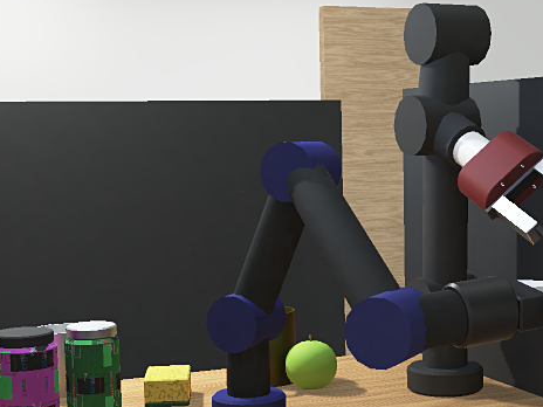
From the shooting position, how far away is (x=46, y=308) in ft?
6.476

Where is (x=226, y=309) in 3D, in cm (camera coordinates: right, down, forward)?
(-5.6, 13.1, 141.2)

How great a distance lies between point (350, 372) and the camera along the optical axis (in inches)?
67.68

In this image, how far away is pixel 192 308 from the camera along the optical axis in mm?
2067

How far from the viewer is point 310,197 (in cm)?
130.1

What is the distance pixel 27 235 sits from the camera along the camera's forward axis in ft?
6.421

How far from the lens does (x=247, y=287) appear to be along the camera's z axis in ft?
4.621

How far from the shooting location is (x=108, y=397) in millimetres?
1488

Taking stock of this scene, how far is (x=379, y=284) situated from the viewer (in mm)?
1145

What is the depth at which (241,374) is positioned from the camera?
142.2 cm
